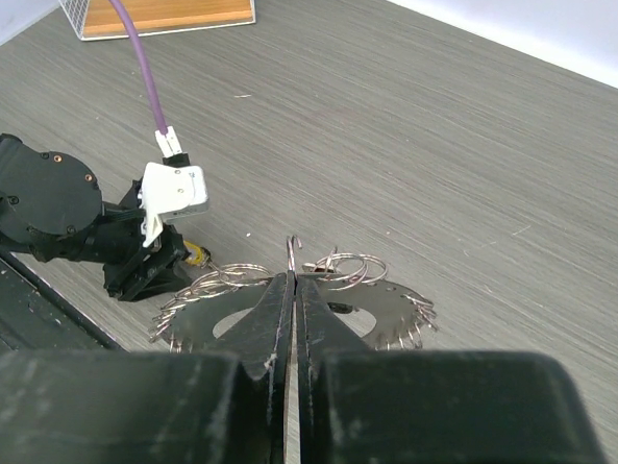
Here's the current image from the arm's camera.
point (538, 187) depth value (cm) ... 54
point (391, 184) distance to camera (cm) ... 54
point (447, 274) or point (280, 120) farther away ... point (280, 120)
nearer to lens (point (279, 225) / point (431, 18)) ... point (279, 225)
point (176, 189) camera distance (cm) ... 33
